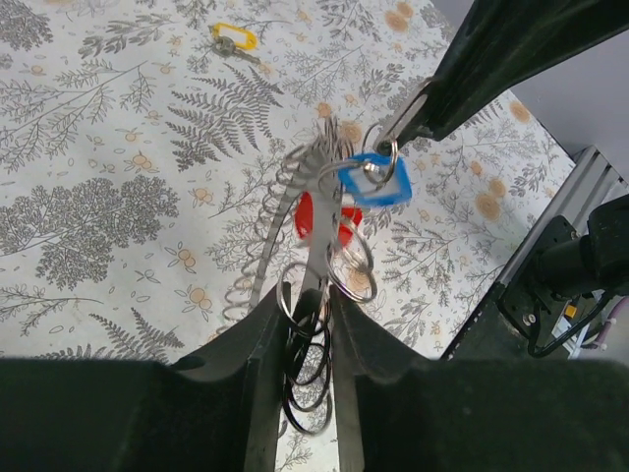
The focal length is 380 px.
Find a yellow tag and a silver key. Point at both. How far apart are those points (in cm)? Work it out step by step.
Yellow tag: pixel (243, 38), depth ~ 43.2 cm
Silver key: pixel (226, 48), depth ~ 41.9 cm
Offset in the image plane ~ 2.4 cm
Depth offset = 43.2 - 41.9 = 1.3 cm
Straight-line distance = sqrt(offset in the image plane**2 + depth offset**2) = sqrt(2.4**2 + 1.3**2) = 2.7 cm
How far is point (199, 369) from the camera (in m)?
0.07
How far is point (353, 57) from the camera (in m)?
0.50
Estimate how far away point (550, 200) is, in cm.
55.0
